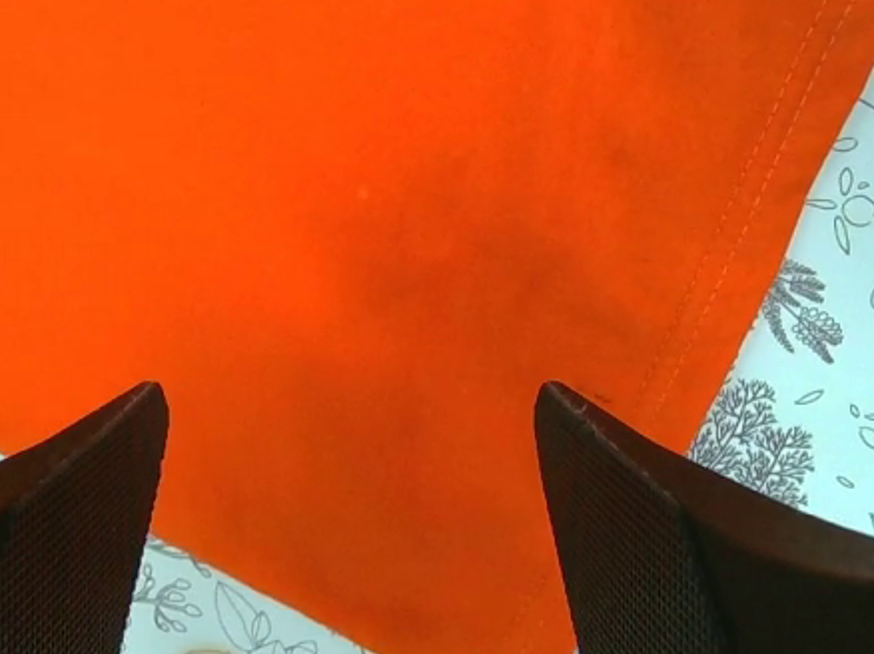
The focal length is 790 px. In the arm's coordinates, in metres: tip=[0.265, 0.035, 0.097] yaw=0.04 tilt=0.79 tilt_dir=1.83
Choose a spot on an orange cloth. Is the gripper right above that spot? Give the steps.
Orange cloth: pixel (348, 126)
Going straight down, the gripper lands at: (415, 333)
Error right in the image ≈ -0.020 m
Error up in the image ≈ 0.061 m
Image right, in the arm's axes = (cos(yaw), sin(yaw)) = (cos(0.04), sin(0.04)) = (0.999, 0.040)
Image up, in the arm's axes = (-sin(yaw), cos(yaw)) = (-0.040, 0.999)
Move = error right × image right + error up × image up = -0.020 × (0.999, 0.040) + 0.061 × (-0.040, 0.999) = (-0.022, 0.060) m
Target = tip + move = (0.265, 0.035) + (-0.022, 0.060) = (0.243, 0.095) m
Distance to move = √((-0.022)² + 0.060²) = 0.064 m
Lined up (within 0.02 m)? 0.064 ≥ 0.02, so no
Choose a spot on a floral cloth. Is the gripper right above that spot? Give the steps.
Floral cloth: pixel (855, 409)
Going straight down, the gripper lands at: (415, 333)
Error right in the image ≈ 0.119 m
Error up in the image ≈ -0.018 m
Image right, in the arm's axes = (cos(yaw), sin(yaw)) = (cos(0.04), sin(0.04)) = (0.999, 0.040)
Image up, in the arm's axes = (-sin(yaw), cos(yaw)) = (-0.040, 0.999)
Move = error right × image right + error up × image up = 0.119 × (0.999, 0.040) + (-0.018) × (-0.040, 0.999) = (0.120, -0.013) m
Target = tip + move = (0.265, 0.035) + (0.120, -0.013) = (0.385, 0.022) m
Distance to move = √(0.120² + (-0.013)²) = 0.121 m
Lined up (within 0.02 m)? 0.121 ≥ 0.02, so no
